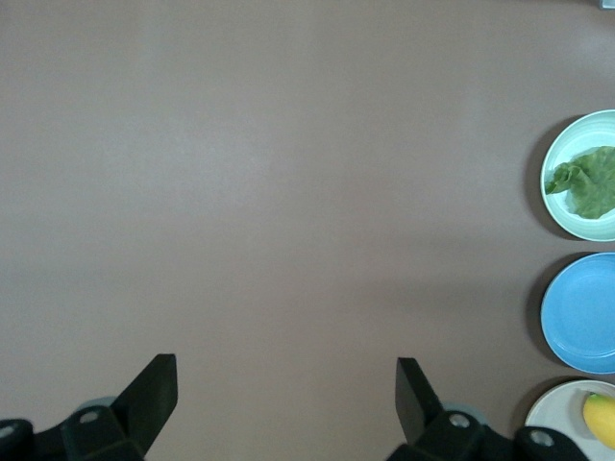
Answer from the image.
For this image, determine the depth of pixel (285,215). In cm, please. 61 cm
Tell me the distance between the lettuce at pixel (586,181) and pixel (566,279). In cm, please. 15 cm
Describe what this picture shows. Two black gripper fingers are over a plain greyish-beige surface, with a pale green bowl holding a leafy green, an empty blue dish and a white plate with a yellow item along the right edge.
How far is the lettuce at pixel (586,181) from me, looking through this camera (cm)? 56 cm
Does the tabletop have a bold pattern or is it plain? Plain
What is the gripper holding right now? Nothing, it's empty
